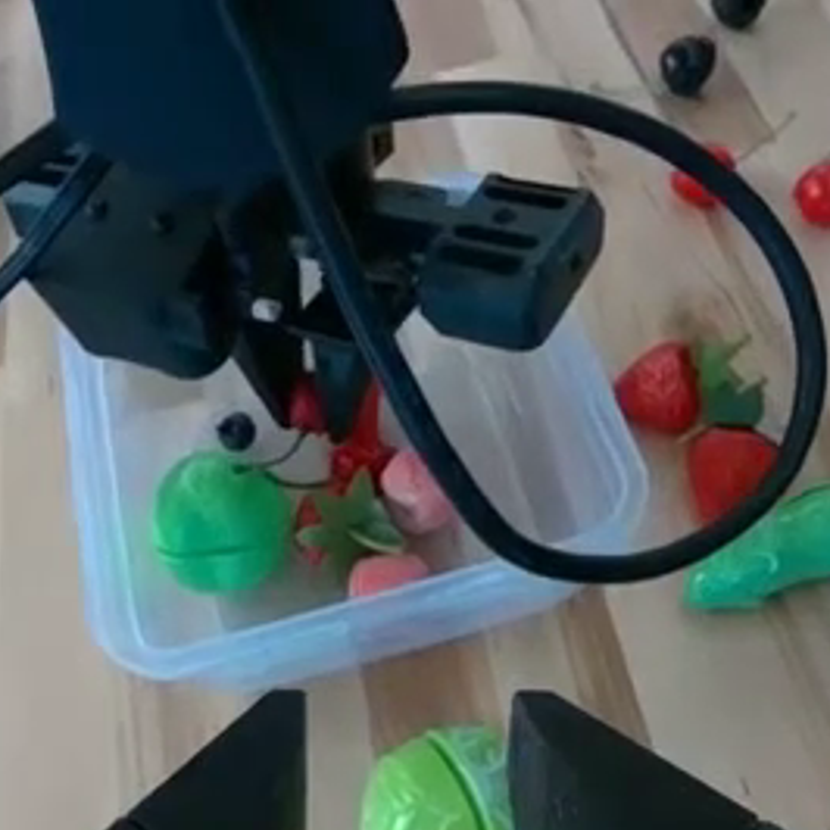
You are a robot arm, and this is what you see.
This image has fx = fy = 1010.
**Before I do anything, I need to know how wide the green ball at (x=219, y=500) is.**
Somewhere near 4.7cm.

